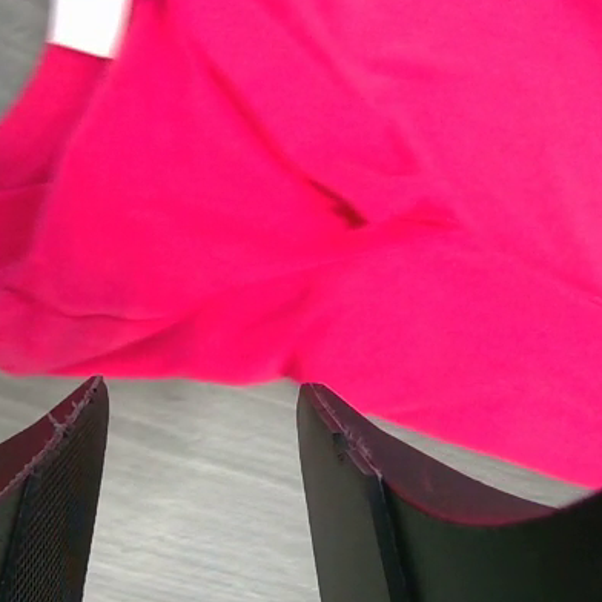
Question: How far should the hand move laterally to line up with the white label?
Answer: Left by 4.8 centimeters

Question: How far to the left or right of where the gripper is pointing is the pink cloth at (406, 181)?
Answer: Right by 9.0 centimeters

